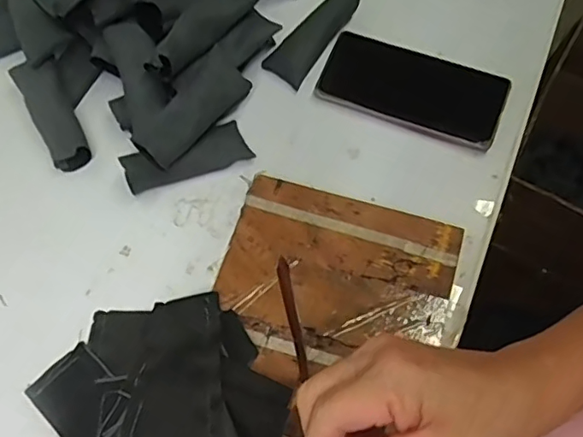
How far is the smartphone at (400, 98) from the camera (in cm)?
49.4
